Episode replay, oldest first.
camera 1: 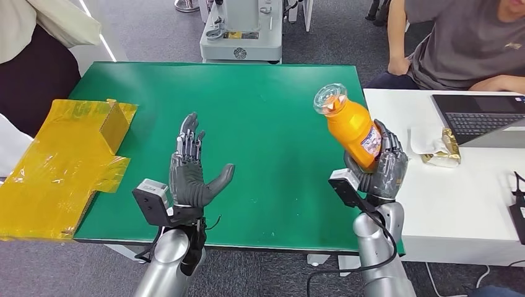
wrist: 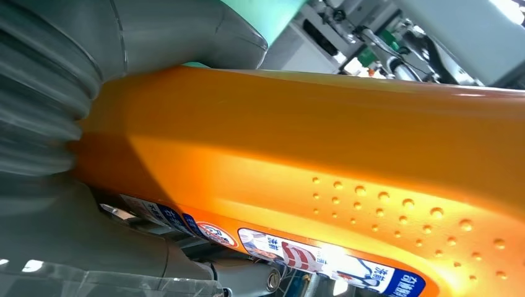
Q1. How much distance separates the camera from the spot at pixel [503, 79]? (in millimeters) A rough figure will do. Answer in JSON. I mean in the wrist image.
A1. {"answer_mm": 1044}

